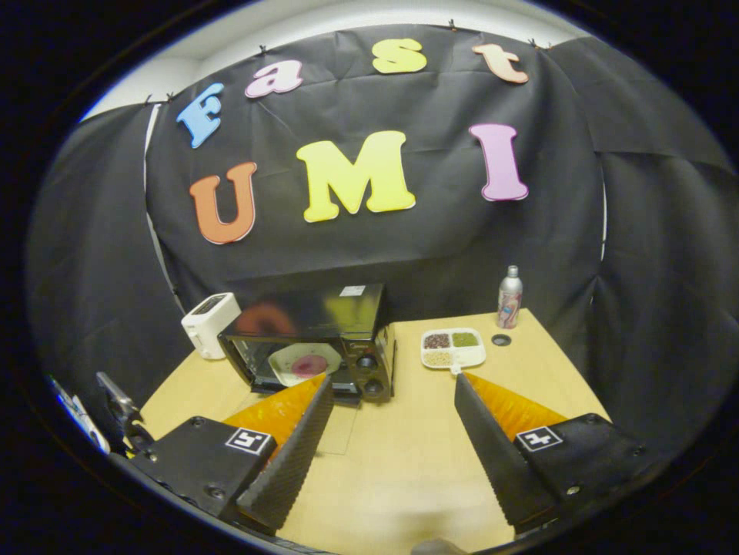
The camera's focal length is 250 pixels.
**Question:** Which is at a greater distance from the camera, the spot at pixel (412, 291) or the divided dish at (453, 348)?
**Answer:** Probably the spot at pixel (412, 291).

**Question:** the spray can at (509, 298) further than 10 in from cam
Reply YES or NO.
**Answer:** YES.

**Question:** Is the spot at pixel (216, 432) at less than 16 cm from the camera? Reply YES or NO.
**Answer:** YES.

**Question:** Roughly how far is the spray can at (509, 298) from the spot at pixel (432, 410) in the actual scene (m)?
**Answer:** approx 0.388 m

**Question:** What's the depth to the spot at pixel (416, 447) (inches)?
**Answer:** 12.9 in.

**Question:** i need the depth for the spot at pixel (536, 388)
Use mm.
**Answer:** Roughly 378 mm.

